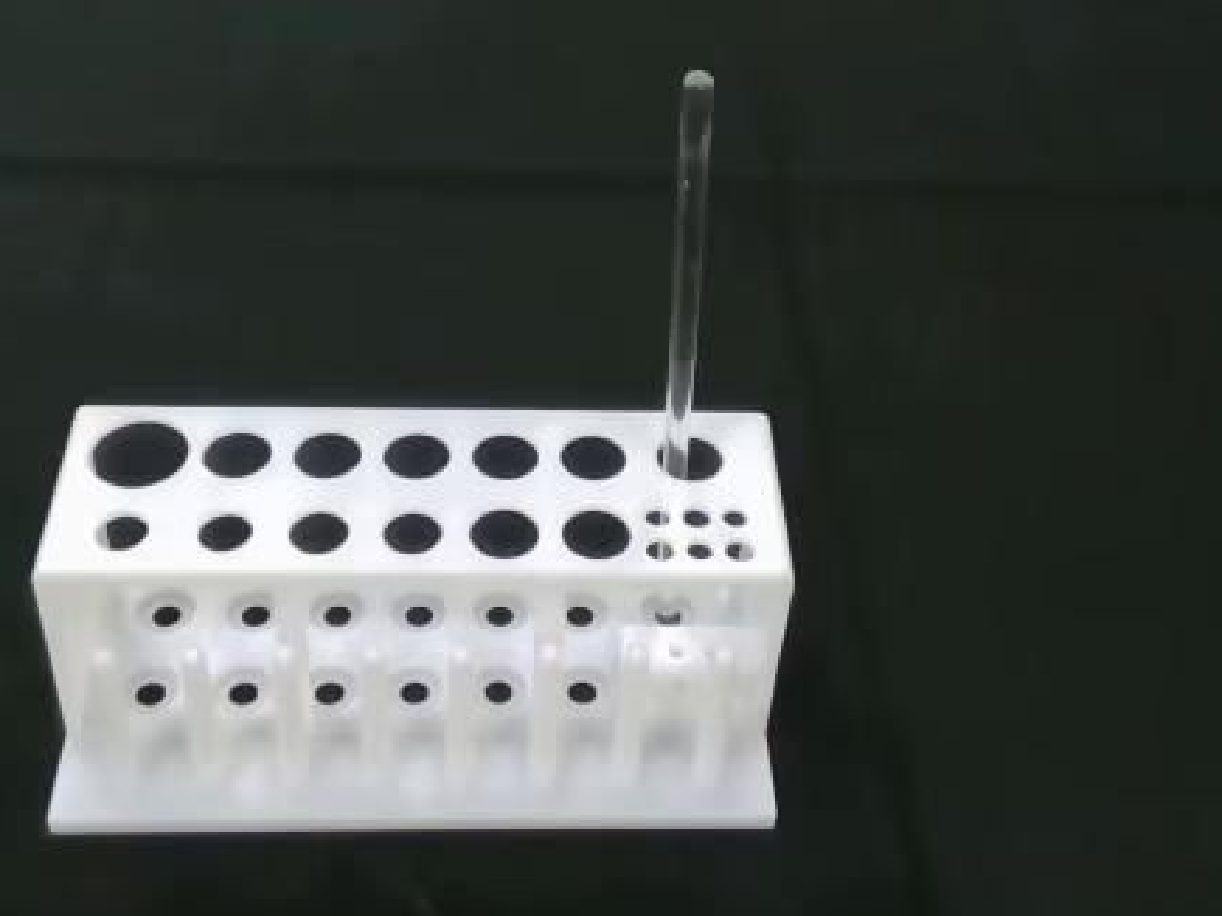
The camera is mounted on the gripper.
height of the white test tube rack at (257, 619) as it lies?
9.0 cm

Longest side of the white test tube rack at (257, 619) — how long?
22.7 cm

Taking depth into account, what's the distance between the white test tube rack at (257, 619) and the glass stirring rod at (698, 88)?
21.3 cm

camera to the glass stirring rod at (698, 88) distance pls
44.6 cm

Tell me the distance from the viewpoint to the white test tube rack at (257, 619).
52.0 cm

